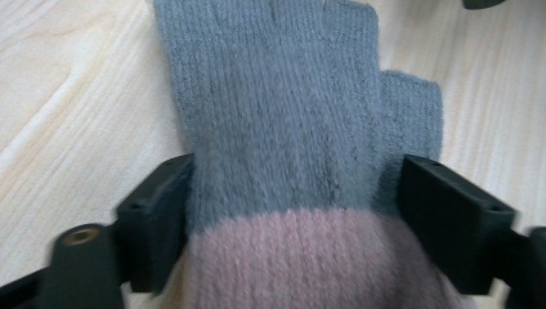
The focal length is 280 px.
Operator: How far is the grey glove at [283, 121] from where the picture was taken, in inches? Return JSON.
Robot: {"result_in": 3.5}
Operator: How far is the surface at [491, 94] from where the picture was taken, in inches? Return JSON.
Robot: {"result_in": 5.5}
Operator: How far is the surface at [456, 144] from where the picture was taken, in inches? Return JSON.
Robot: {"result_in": 5.1}
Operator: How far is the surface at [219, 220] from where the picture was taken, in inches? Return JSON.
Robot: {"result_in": 3.1}
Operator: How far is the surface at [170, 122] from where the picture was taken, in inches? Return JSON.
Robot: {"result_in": 4.5}
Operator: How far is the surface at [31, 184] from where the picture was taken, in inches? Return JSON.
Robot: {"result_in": 3.9}
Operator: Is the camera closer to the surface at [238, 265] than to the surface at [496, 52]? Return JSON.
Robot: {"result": true}
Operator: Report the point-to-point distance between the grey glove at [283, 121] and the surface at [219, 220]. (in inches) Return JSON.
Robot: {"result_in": 1.4}
